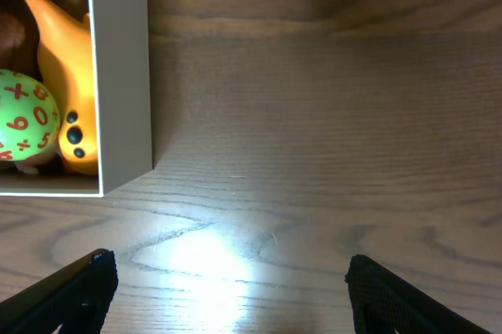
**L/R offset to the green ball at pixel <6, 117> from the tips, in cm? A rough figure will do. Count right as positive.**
-15

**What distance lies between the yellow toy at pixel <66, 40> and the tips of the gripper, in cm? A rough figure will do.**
23

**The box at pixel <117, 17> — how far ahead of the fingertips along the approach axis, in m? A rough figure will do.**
0.18

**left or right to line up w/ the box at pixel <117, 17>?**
left

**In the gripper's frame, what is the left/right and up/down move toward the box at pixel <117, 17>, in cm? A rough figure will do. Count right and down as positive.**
-9, -8

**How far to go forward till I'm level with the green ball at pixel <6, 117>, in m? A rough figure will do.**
0.12

